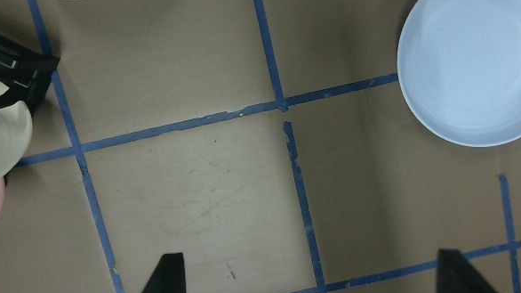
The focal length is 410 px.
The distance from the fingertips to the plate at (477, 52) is 15.7 inches.
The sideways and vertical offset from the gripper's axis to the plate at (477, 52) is 8.5 inches right and 3.5 inches up.
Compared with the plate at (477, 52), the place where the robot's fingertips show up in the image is lower.
